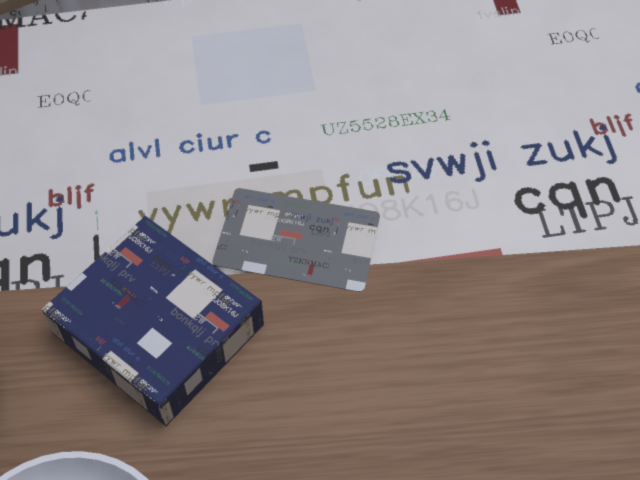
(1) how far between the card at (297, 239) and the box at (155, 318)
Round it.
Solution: About 0.10 meters apart.
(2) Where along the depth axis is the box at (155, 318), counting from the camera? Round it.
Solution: Looks like 0.52 meters.
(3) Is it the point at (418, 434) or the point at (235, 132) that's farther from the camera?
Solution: The point at (235, 132).
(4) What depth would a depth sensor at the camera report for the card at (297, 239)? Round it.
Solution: Looks like 0.57 meters.
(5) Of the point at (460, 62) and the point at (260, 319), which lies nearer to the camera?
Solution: Looks like the point at (260, 319).
